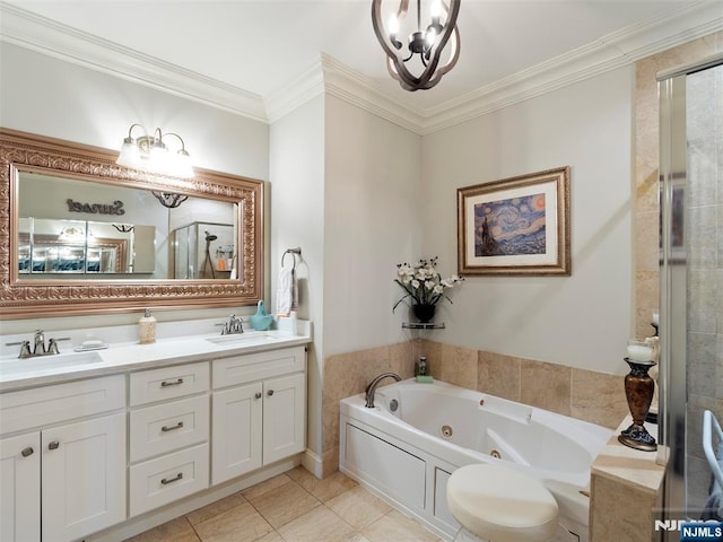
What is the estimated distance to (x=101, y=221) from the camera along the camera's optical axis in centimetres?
214

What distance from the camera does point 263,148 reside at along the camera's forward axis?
2836mm

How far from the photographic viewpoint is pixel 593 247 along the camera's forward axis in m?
2.08

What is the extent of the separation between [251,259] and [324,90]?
1.35m

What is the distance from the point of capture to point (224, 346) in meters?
2.14

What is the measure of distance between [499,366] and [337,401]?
1.18 m

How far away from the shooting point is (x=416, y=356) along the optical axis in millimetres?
2945

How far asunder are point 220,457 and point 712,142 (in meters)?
2.87

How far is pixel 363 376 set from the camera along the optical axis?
100 inches

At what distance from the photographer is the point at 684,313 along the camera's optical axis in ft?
4.03

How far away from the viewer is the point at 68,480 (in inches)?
61.7

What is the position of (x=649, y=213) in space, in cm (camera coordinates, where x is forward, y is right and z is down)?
(188, 156, -31)

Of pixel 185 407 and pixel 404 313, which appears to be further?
pixel 404 313

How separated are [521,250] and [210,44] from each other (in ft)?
7.80

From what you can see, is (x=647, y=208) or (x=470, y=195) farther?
(x=470, y=195)

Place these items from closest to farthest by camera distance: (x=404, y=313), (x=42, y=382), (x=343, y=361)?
(x=42, y=382), (x=343, y=361), (x=404, y=313)

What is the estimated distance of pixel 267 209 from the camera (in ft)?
9.34

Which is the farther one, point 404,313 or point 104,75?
point 404,313

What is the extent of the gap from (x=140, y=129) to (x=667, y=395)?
121 inches

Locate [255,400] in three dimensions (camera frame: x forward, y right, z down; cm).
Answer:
(216, -66, 81)

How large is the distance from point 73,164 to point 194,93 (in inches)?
36.3

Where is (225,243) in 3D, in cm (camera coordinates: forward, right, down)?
(265, -104, -21)

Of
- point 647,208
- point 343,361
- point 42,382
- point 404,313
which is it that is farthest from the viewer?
point 404,313
